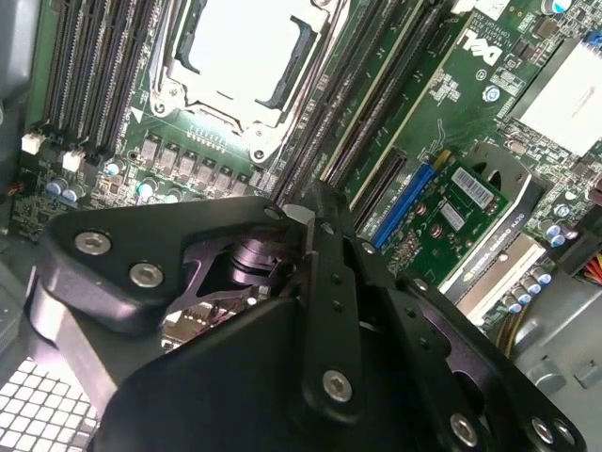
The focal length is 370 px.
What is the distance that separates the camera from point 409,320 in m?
0.091

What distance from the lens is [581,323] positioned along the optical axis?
21.9 centimetres

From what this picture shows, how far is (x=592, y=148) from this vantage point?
203 millimetres

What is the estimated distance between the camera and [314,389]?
6.1 cm

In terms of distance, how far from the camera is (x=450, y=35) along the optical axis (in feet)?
0.504

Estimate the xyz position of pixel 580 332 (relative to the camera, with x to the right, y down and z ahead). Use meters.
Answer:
(0.166, 0.065, 0.218)

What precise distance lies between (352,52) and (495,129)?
8.8 cm

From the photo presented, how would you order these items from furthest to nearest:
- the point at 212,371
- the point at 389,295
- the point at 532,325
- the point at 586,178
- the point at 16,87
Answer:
the point at 532,325 → the point at 586,178 → the point at 16,87 → the point at 389,295 → the point at 212,371

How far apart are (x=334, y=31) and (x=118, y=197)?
150 mm

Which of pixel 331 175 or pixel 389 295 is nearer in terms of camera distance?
pixel 389 295

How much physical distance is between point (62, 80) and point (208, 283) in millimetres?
150

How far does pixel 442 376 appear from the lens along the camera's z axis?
0.077m

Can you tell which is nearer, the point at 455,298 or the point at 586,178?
the point at 455,298

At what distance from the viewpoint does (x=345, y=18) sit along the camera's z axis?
171 millimetres

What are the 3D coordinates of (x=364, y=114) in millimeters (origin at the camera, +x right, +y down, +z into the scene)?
(33, -56, 191)

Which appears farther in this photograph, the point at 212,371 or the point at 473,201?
the point at 473,201

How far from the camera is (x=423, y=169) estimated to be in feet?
0.672

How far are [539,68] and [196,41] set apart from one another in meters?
0.168

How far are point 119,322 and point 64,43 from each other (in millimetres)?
169

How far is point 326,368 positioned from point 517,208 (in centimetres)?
11.6

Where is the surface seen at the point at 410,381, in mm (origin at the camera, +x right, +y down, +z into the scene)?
(22, 32, 74)

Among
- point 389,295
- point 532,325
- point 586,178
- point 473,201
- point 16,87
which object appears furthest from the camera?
point 532,325

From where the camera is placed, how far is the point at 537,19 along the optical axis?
6.81 inches
